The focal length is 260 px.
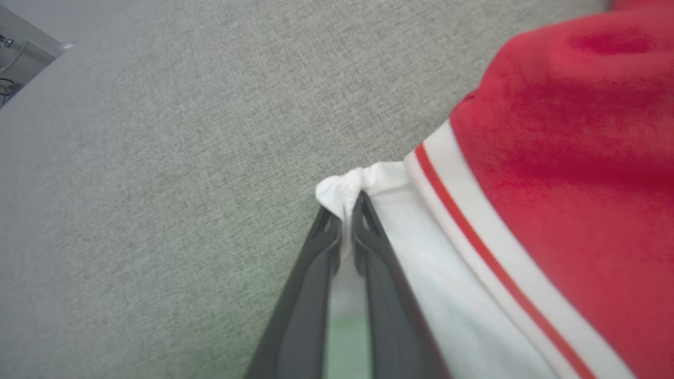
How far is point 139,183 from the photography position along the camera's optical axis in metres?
0.121

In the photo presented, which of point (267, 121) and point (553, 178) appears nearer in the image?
point (553, 178)

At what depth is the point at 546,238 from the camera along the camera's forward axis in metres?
0.078

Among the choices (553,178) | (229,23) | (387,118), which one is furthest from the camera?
(229,23)

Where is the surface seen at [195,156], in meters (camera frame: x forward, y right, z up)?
(0.118, -0.066, 0.012)

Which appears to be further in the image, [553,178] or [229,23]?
[229,23]

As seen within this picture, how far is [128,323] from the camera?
0.105 m

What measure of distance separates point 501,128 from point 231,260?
0.356 feet

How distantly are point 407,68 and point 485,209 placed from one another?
0.064m

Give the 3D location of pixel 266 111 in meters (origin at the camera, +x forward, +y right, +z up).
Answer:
(0.116, -0.032, 0.032)

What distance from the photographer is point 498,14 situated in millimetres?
104

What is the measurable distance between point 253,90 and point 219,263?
7.9 cm

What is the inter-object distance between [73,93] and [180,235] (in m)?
0.135

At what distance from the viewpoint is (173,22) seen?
0.150 metres

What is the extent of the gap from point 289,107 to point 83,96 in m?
0.141

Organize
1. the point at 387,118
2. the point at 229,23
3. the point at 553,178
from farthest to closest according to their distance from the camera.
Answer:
the point at 229,23
the point at 387,118
the point at 553,178

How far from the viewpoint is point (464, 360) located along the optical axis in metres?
0.077

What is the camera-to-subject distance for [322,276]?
0.225ft

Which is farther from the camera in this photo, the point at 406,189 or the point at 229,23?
the point at 229,23

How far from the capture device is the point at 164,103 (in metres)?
0.131

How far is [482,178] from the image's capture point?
86 mm

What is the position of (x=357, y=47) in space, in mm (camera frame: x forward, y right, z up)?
(115, 9, 61)

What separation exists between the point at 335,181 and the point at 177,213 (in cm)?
7.3
